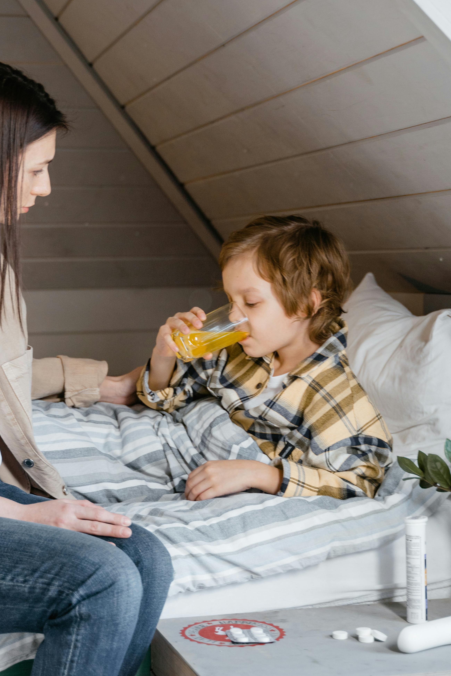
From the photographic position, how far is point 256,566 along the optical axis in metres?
1.26

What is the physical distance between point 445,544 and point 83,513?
0.62 m

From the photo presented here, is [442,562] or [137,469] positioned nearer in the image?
[442,562]

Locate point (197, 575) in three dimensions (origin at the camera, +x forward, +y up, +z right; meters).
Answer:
(1.24, -0.36, -0.04)

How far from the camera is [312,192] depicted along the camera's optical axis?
2.06 m

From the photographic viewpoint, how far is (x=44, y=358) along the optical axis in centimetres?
214

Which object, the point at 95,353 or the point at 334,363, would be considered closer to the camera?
the point at 334,363

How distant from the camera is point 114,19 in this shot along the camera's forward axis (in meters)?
1.89

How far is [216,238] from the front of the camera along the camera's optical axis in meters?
2.69

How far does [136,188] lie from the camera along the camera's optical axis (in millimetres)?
2573

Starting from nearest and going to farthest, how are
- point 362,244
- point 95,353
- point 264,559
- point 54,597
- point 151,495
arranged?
1. point 54,597
2. point 264,559
3. point 151,495
4. point 362,244
5. point 95,353

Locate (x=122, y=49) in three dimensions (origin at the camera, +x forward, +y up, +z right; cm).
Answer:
(202, 74, -27)

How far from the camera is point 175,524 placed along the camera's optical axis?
1.29 metres

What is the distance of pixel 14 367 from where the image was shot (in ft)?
4.11

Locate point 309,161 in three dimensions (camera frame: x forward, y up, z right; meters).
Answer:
(1.89, 0.42, 0.20)

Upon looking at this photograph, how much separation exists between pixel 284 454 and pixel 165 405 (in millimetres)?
302

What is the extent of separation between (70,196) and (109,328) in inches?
17.7

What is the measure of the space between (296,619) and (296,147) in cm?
106

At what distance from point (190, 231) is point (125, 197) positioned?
0.26 meters

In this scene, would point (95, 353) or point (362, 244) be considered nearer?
point (362, 244)

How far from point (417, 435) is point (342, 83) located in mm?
723

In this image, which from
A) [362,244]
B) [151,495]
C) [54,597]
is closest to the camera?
[54,597]

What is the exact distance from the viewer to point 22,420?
126 centimetres
